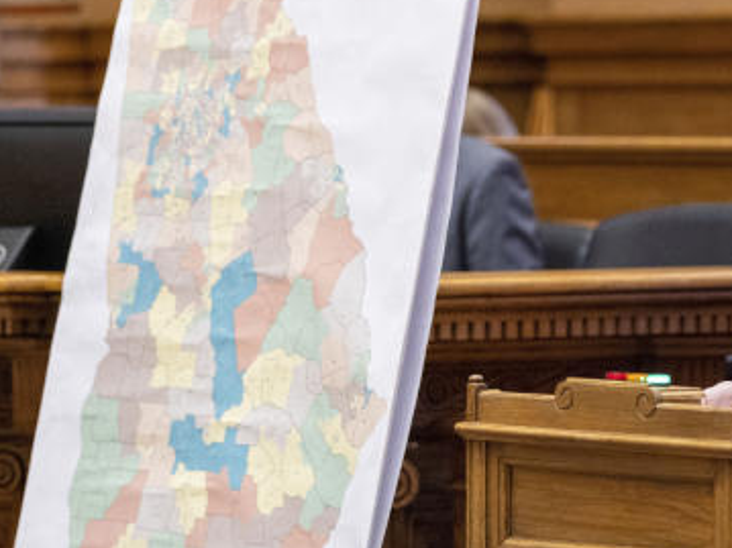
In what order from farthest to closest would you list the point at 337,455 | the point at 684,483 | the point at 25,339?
the point at 25,339, the point at 337,455, the point at 684,483

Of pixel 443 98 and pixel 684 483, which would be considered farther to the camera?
pixel 443 98

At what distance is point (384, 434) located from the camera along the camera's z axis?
24.4 feet

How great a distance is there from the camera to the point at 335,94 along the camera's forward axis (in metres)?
7.76

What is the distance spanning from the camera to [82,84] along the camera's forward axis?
56.1 ft

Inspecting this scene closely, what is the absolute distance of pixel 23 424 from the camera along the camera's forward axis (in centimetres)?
898

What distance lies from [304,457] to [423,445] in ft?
3.88

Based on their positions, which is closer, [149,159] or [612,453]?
[612,453]

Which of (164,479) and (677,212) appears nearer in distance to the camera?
(164,479)

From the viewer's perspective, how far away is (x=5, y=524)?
9.19m

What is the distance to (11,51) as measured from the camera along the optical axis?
55.3 feet

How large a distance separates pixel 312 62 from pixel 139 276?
432mm

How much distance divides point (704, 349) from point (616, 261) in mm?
2637

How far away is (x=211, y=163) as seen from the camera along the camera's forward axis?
8.01m

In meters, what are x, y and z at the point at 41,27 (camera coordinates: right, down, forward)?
(-0.92, -0.70, 16.96)

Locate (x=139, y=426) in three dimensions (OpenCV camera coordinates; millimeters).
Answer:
(-301, 203, 7968)

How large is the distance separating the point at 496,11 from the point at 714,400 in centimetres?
1186

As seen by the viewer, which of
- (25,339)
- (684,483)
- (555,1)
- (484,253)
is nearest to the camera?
(684,483)

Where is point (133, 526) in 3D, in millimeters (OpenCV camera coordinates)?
(-306, 333, 7893)

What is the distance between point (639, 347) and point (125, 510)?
4.03 feet

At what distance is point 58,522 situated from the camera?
8025 millimetres

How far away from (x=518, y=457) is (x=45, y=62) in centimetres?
1082

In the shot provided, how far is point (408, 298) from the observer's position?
24.5ft
